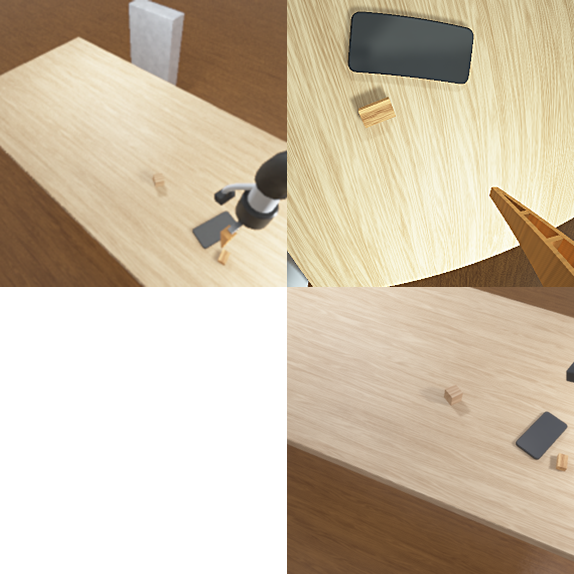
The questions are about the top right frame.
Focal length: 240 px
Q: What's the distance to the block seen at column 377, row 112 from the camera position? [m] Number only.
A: 0.270
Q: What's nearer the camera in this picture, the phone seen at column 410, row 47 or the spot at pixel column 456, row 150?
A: phone seen at column 410, row 47
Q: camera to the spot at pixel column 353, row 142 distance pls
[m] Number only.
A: 0.290
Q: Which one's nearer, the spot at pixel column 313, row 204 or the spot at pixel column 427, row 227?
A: spot at pixel column 313, row 204
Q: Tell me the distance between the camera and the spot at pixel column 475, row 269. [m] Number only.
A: 1.894
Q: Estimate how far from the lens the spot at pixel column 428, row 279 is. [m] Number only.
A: 1.788
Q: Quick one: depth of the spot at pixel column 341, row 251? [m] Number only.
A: 0.353
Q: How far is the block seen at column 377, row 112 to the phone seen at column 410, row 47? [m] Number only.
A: 0.086
